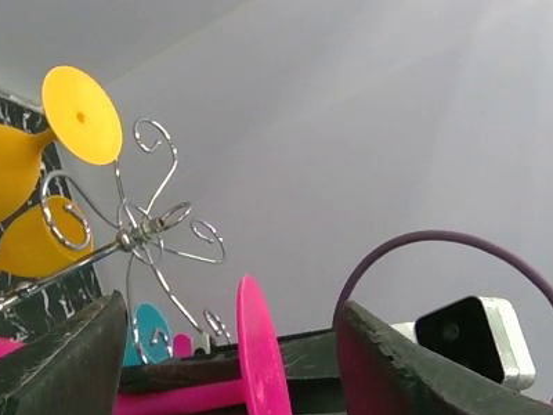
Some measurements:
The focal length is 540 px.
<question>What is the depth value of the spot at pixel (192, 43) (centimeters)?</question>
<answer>About 98.0 cm</answer>
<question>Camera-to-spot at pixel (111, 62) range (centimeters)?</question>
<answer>About 97.8 cm</answer>
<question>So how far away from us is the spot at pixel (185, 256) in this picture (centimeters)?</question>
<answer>About 90.4 cm</answer>
